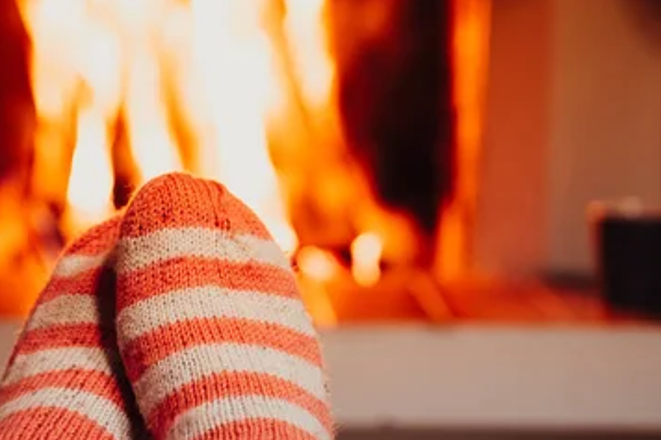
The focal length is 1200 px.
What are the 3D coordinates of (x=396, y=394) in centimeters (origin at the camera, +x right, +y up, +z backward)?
(5, -14, -100)

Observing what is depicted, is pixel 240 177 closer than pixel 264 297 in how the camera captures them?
No

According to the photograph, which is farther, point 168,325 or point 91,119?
point 91,119

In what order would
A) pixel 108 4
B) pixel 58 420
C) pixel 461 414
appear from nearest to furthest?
pixel 58 420, pixel 461 414, pixel 108 4

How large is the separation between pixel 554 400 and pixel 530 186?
28cm

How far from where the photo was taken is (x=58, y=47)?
4.21 feet

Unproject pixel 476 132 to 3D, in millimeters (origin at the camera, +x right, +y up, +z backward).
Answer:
(155, 93, -1293)

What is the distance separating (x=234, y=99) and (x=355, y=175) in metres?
0.15

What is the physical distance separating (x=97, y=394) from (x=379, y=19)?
1.97 ft

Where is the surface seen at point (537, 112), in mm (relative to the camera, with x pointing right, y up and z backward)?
(205, 107, -1209)

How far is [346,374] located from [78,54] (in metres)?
0.50

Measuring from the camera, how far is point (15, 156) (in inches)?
50.8

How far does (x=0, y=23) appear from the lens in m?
1.27

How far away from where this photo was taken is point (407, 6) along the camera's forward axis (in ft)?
4.24

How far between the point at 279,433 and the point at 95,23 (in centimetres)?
66

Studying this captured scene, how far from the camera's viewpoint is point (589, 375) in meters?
1.01

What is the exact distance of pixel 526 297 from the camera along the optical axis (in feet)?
3.75

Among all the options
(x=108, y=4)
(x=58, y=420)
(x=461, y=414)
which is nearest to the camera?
(x=58, y=420)

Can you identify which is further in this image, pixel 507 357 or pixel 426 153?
pixel 426 153

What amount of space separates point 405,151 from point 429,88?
7 cm

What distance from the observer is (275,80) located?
1292 mm

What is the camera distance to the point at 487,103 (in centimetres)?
127

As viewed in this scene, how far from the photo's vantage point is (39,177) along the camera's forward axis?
1293 millimetres
